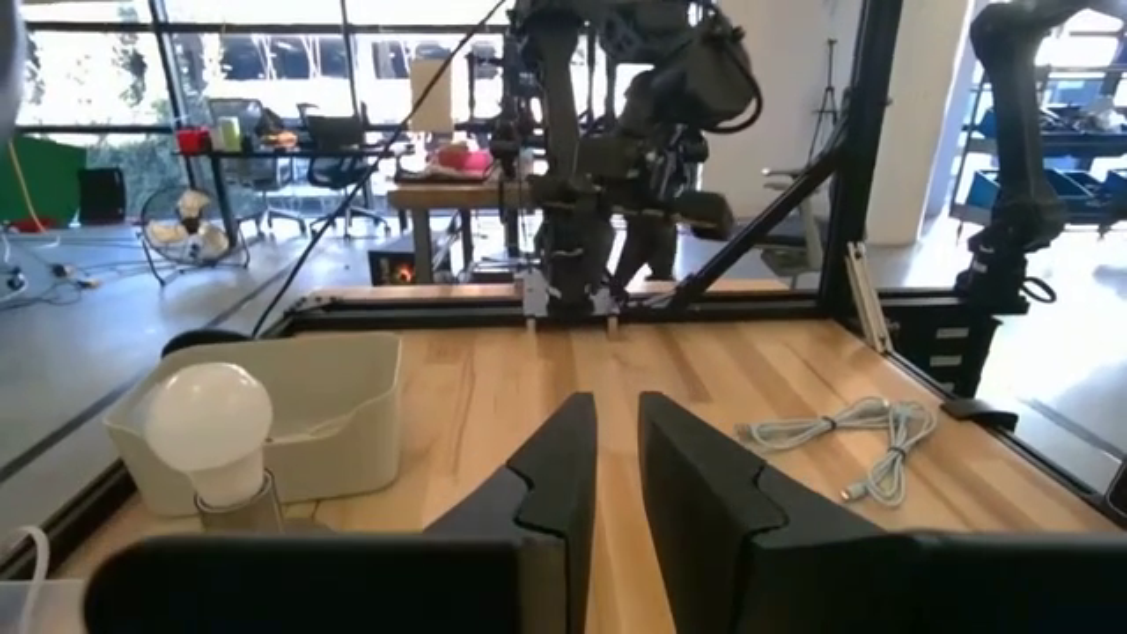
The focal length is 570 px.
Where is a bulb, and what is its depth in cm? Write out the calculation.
Position in the image: (208, 421)
Endpoints: (169, 379), (263, 474)
Apparent size = √((263 − 169)² + (474 − 379)²) = 134 px
Real size ≈ 6.7 cm
Depth = focal length × real size / apparent size = 570 × 6.7 / 134 = 28.5 cm
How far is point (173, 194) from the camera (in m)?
3.545
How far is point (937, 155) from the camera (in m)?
3.655
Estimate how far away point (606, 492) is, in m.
0.436
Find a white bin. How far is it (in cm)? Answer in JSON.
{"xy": [326, 375], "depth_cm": 51.9}
